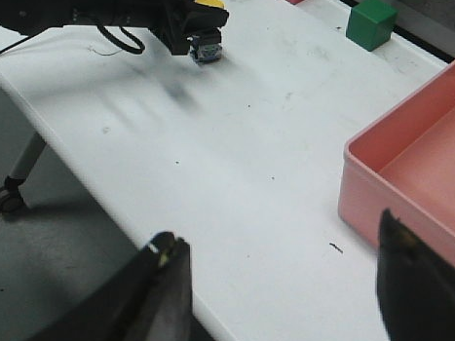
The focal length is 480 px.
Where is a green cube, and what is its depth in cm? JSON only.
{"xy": [373, 17], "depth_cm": 66.0}
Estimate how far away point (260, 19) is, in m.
0.719
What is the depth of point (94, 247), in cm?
123.8
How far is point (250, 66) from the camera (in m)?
0.647
